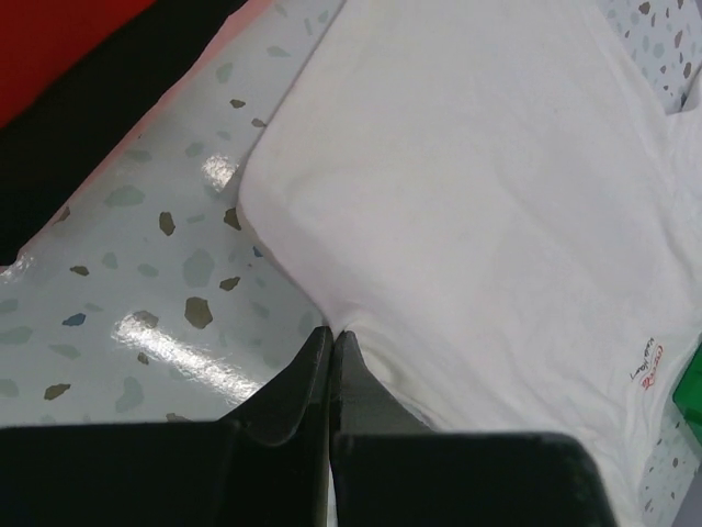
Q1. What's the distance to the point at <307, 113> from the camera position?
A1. Around 27.9 centimeters.

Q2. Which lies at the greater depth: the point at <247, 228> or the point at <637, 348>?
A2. The point at <637, 348>.

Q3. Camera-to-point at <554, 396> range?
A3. Around 45.9 centimeters.

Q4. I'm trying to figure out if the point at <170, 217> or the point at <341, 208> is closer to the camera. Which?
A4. The point at <170, 217>.

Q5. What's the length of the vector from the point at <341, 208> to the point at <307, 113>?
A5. Around 6.6 centimeters.

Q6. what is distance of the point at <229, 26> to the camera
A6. Around 24.7 centimeters.

